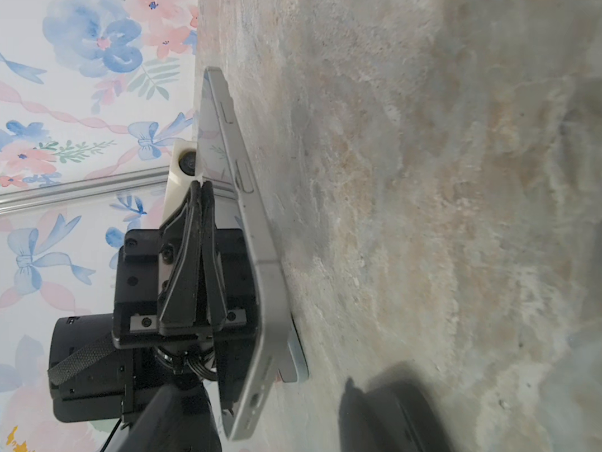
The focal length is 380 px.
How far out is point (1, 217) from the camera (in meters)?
0.767

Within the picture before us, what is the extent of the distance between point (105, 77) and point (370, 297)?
0.578 meters

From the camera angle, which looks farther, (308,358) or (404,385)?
(308,358)

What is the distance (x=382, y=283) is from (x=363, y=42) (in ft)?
0.382

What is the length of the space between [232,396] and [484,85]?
0.401 ft

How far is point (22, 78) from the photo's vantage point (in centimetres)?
52.6

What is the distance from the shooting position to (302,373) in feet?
1.154

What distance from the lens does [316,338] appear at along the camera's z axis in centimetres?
32.0

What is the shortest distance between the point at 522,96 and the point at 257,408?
117mm

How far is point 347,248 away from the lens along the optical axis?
9.45 inches

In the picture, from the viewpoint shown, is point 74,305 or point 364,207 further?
point 74,305

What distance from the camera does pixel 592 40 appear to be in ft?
0.326

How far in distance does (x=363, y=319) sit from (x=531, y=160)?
141 mm

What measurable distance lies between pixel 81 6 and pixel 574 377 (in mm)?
603

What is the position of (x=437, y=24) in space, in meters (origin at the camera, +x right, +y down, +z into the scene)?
(0.049, -0.069, 0.139)

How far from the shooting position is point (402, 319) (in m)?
0.201

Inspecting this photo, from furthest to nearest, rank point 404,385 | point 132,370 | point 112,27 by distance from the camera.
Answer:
point 112,27, point 132,370, point 404,385

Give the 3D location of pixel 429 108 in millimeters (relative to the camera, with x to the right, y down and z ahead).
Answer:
(50, -44, 152)

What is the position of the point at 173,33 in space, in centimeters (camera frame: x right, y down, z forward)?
(-20.2, -28.4, 55.5)

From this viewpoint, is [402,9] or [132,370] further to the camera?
[132,370]

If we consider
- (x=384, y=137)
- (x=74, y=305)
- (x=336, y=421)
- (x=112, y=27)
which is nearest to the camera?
(x=384, y=137)

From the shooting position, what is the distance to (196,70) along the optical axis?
23.74 inches

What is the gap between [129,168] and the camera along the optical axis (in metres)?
0.833
